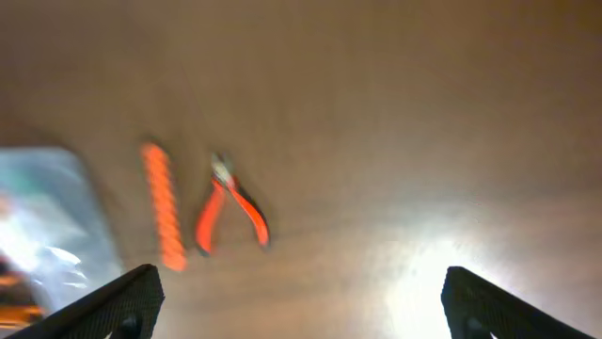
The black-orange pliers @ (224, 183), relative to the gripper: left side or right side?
The black-orange pliers @ (224, 183)? left.
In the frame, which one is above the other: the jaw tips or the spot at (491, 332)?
In the frame, the jaw tips are above the spot at (491, 332).
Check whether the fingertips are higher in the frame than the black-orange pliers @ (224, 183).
No.
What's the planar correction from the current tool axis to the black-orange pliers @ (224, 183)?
You'd move 0.076 meters left and 0.070 meters down.
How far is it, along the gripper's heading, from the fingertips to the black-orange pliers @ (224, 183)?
0.201 meters from the fingertips.
